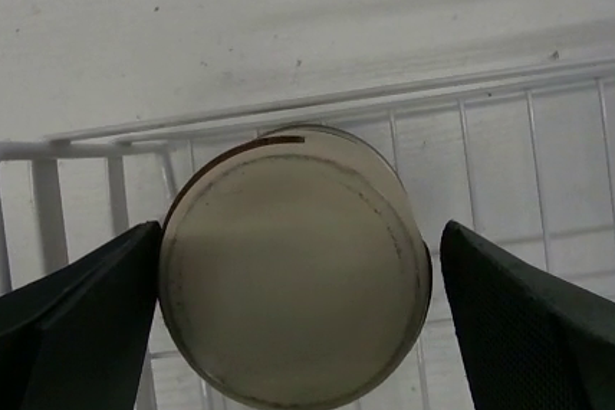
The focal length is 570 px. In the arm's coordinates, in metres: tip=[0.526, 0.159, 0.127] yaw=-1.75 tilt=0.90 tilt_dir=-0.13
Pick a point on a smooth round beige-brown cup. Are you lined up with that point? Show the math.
Smooth round beige-brown cup: pixel (292, 288)
Spot straight below the gripper: (297, 220)
Error right in the image ≈ 0.000 m
Error up in the image ≈ -0.013 m
Image right, in the arm's axes = (cos(yaw), sin(yaw)) = (cos(-1.75), sin(-1.75)) = (-0.178, -0.984)
Image up, in the arm's axes = (-sin(yaw), cos(yaw)) = (0.984, -0.178)
Move = error right * image right + error up * image up = 0.000 * (-0.178, -0.984) + (-0.013) * (0.984, -0.178) = (-0.013, 0.002) m
Goal = tip + move = (0.526, 0.159) + (-0.013, 0.002) = (0.513, 0.161) m
Length of the move = sqrt((-0.013)^2 + 0.002^2) = 0.013 m
Lined up (within 0.02 m)? 0.013 < 0.02, so yes
